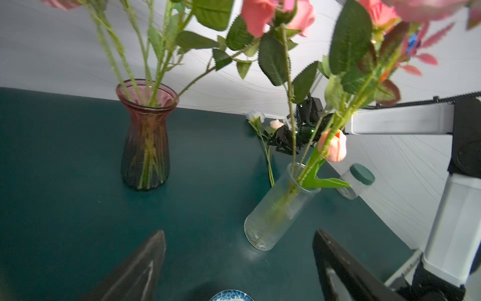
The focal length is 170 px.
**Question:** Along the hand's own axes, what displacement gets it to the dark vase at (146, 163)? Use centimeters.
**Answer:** left 19.2, down 10.3, forward 23.6

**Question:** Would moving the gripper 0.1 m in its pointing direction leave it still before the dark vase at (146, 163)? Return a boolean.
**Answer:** true

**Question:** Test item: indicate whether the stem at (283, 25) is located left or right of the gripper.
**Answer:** right

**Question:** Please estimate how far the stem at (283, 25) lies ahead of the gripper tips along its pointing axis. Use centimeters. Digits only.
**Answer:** 18.9

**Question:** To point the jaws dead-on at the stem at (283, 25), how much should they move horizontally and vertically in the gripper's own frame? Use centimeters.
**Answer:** right 5.7, up 11.8

